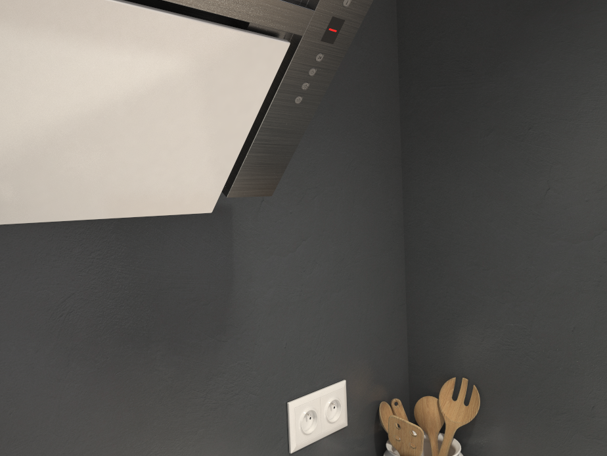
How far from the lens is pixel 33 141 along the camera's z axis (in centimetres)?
53

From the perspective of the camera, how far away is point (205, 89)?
0.61 meters

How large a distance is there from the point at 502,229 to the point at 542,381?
0.27 meters

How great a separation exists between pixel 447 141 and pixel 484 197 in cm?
13

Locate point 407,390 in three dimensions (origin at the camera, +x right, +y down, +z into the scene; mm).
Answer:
(216, 337, 1205)

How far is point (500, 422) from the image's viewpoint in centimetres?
107

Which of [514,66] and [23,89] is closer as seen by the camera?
[23,89]

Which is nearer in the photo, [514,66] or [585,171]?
[585,171]

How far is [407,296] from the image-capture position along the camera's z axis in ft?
3.93

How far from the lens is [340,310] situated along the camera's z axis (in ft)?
3.44

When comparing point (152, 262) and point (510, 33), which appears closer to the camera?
point (152, 262)

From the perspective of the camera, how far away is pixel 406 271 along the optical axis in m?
1.19

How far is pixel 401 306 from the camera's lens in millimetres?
1189

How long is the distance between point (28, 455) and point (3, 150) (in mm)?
352

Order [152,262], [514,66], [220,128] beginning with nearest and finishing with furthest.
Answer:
1. [220,128]
2. [152,262]
3. [514,66]

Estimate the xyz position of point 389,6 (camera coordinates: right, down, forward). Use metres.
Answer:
(0.17, -0.44, 1.15)

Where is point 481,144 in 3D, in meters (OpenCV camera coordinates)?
(0.33, -0.15, 1.06)

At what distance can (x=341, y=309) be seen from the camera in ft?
3.44

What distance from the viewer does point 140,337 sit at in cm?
75

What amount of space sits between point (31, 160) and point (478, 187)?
78 cm

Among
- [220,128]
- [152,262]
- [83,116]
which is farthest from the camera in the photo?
[152,262]

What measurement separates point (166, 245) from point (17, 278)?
0.63ft

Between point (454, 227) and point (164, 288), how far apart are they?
0.58 meters
